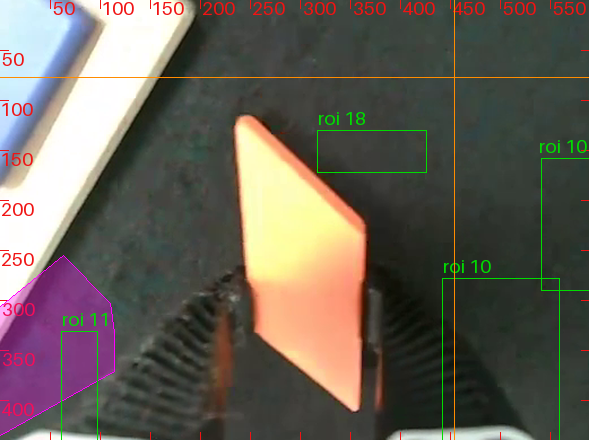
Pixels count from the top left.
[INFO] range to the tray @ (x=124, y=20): 9.5 centimeters
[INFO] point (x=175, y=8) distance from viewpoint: 9.2 centimeters
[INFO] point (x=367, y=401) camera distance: 14.0 centimeters
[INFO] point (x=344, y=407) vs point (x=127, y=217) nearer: point (x=127, y=217)
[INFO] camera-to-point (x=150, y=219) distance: 11.7 centimeters
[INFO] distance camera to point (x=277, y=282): 11.7 centimeters
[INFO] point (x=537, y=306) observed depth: 12.3 centimeters
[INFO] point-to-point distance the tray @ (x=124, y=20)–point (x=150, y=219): 4.3 centimeters
